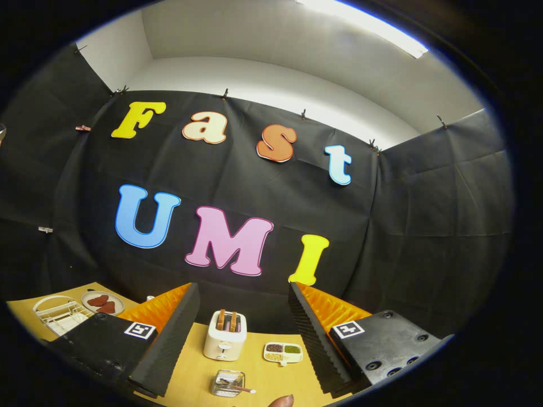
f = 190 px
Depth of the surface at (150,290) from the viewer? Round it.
63 cm
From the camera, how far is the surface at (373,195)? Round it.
102 cm
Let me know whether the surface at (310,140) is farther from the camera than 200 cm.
nope
